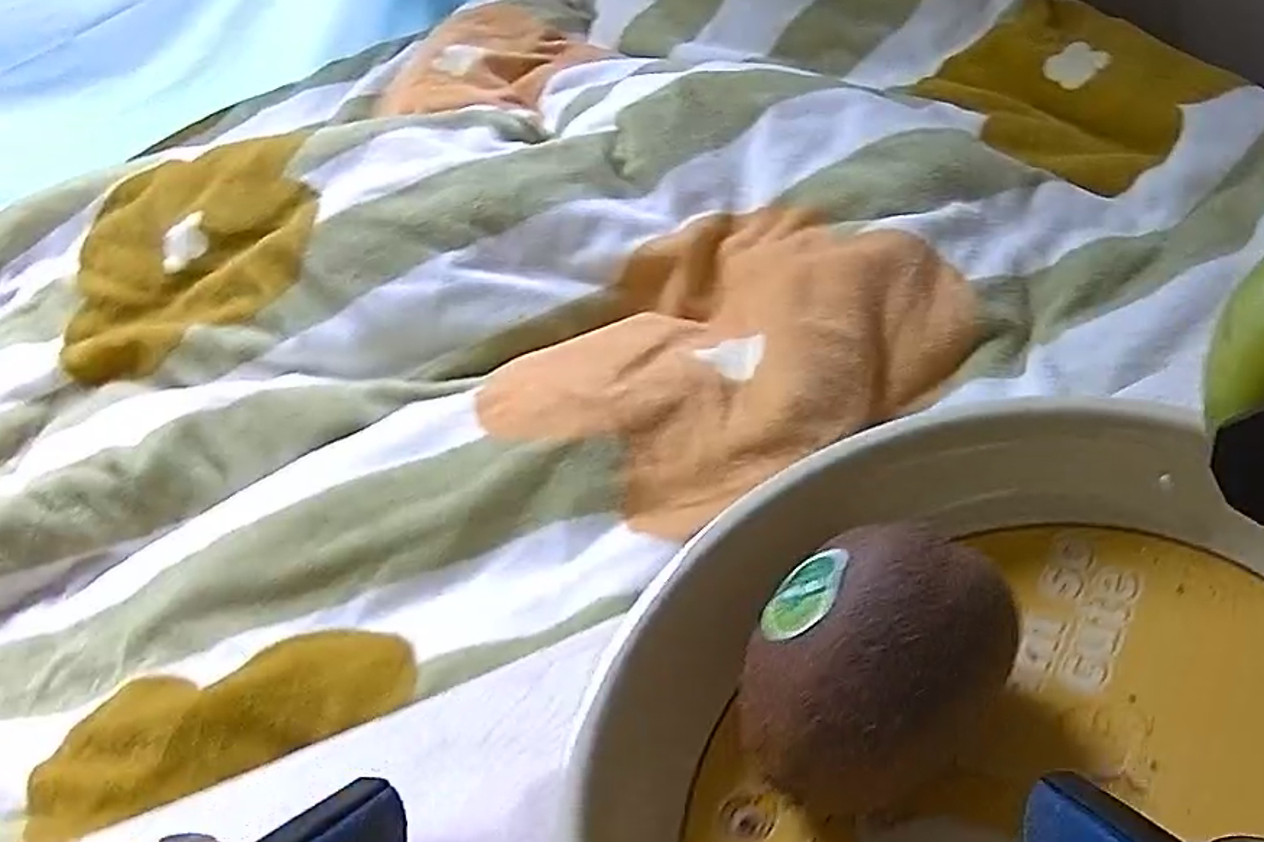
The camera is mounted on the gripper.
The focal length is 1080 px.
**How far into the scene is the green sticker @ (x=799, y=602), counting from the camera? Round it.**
0.21 m

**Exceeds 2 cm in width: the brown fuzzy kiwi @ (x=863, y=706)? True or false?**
true

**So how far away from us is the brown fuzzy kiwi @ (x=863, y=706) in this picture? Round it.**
0.20 m

